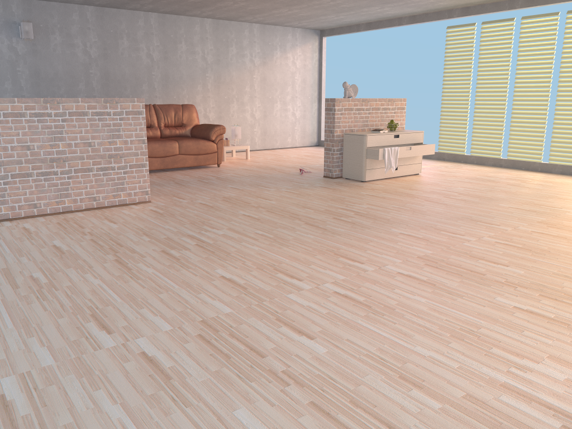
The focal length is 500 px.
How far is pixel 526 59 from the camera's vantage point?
727 centimetres

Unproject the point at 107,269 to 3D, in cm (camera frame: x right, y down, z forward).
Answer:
(-113, 35, 314)

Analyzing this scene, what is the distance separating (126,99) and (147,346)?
129 inches

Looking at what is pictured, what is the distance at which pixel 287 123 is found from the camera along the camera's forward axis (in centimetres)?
1056

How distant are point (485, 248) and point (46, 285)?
2930mm

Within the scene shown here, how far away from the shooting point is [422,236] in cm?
391

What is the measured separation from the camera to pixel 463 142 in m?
8.29

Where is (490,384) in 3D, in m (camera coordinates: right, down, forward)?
(0.78, 0.65, 1.89)

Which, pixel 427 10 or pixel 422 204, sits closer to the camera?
pixel 422 204

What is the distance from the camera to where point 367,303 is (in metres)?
2.62

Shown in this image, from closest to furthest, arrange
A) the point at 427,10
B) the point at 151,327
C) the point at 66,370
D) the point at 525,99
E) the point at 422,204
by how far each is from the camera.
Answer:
the point at 66,370 → the point at 151,327 → the point at 422,204 → the point at 525,99 → the point at 427,10

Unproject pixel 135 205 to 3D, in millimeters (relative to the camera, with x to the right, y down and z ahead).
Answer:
(-1517, -87, 4993)

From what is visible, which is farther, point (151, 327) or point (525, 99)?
point (525, 99)

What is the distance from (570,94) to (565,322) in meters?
5.62

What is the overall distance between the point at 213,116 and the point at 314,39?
9.72ft

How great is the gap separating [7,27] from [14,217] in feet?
13.9

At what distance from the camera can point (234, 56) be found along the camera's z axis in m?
9.50

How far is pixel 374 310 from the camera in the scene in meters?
2.54

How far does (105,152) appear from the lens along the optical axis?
4780 mm

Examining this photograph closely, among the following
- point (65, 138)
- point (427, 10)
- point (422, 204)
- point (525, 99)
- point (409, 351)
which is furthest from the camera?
point (427, 10)

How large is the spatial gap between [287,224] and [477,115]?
16.9 feet

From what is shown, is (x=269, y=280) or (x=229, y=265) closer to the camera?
(x=269, y=280)

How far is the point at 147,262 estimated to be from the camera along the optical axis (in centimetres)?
327
